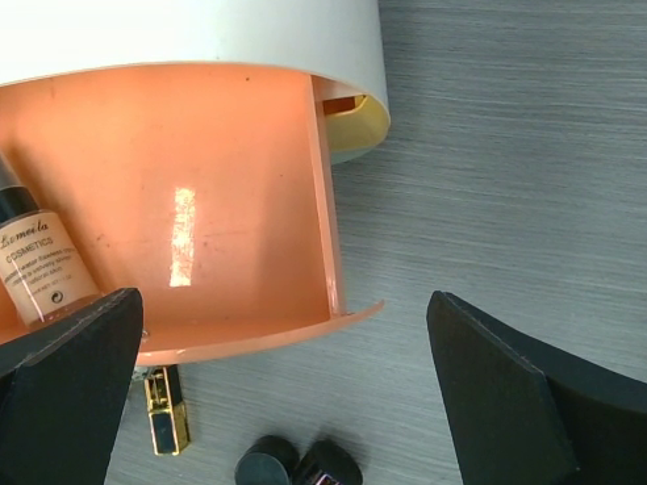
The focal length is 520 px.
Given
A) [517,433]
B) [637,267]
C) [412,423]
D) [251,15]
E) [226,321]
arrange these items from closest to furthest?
[517,433] → [251,15] → [226,321] → [637,267] → [412,423]

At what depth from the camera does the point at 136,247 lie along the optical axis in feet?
0.818

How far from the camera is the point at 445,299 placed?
13.8 cm

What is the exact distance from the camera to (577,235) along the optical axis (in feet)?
1.213

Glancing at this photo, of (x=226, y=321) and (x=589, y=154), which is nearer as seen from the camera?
(x=226, y=321)

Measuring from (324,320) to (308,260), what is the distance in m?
0.032

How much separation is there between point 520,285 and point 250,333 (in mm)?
248

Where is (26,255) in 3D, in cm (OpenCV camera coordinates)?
(-13.8, 0.6, 23.0)

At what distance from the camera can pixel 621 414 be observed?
6.5 cm

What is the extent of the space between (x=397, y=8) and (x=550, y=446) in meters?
0.375

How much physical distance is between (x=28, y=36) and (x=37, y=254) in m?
0.103

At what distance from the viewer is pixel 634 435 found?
6.3 cm

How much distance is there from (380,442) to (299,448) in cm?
6.7

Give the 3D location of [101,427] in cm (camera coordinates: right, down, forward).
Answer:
(-5.2, 4.3, 11.7)

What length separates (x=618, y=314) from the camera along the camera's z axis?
366 millimetres

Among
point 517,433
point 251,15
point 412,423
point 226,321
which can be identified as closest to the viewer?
point 517,433

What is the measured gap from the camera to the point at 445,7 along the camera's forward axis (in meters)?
0.385

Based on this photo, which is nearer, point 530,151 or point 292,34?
point 292,34

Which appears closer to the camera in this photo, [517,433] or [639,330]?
[517,433]

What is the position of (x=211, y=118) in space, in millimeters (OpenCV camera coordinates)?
(-53, -58, 238)

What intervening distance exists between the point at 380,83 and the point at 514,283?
20.5 cm

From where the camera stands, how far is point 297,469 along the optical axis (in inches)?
15.26

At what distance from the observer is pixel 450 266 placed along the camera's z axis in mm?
389
